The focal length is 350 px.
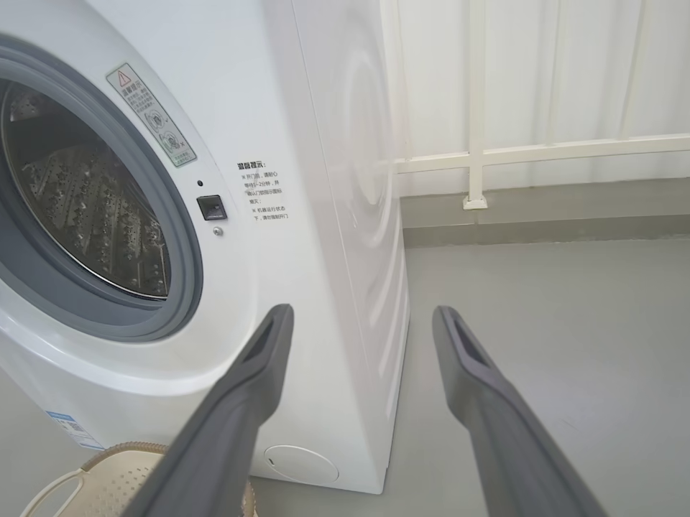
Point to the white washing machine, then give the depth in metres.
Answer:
(295, 115), 0.253 metres

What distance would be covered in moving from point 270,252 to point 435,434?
1.538 feet

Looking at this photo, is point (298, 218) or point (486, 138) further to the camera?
point (486, 138)

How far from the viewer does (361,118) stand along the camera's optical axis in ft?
1.39

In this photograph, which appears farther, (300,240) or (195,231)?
(195,231)

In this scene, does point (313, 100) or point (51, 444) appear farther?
point (51, 444)

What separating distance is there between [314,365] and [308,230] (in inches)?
6.10

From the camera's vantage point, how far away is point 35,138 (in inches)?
19.78

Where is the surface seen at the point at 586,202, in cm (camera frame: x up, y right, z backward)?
(17.1, 73.5, -107.0)

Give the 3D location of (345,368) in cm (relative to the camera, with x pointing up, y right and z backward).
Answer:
(-11.2, 0.0, -35.4)

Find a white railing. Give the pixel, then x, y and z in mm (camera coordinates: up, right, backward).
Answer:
(612,144), at (329, 769, -1013)

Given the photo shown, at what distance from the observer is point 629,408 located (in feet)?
1.81

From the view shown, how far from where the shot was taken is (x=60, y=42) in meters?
0.27

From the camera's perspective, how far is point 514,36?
980 mm

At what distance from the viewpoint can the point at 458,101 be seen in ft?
3.55

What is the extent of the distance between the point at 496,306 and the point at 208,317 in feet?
2.25

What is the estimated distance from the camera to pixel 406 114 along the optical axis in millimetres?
1136

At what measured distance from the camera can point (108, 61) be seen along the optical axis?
0.892 ft

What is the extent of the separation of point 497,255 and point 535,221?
14.7cm

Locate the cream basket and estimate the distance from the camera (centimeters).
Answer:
(109, 477), 49.8 centimeters
